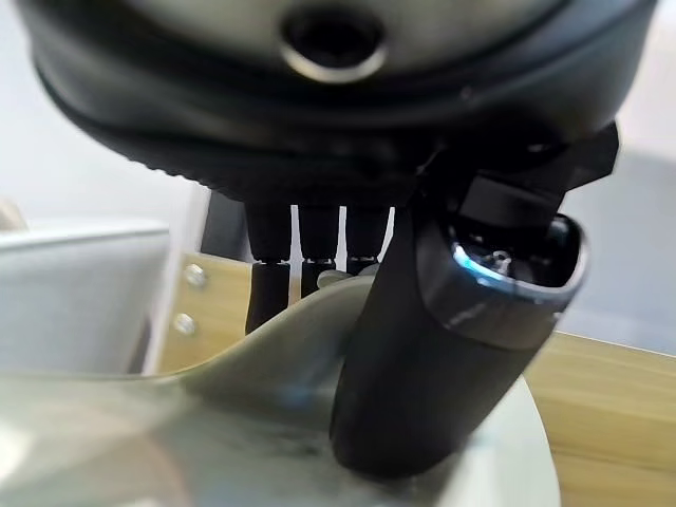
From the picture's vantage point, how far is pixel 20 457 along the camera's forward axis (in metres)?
0.103

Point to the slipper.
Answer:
(264,424)

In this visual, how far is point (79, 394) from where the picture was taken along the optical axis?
4.90 inches

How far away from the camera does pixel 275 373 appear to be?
121mm

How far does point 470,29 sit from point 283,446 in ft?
0.406

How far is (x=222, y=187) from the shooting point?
0.071m

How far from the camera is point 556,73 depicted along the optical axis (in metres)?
0.043

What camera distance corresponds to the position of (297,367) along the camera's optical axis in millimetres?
116

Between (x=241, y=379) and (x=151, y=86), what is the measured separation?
0.360 ft

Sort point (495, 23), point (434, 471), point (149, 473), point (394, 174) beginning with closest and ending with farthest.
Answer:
point (495, 23), point (394, 174), point (434, 471), point (149, 473)

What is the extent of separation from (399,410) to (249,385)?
81mm

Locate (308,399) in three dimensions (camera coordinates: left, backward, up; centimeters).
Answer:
(1.6, -11.8, -5.0)

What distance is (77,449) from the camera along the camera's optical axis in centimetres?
10.9

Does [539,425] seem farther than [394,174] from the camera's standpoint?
Yes

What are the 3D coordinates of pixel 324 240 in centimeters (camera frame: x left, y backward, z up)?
(1.3, -15.0, 1.2)

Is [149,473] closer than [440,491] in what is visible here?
No

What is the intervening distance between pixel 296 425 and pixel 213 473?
3.1 cm

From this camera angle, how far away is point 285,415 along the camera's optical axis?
0.120 m
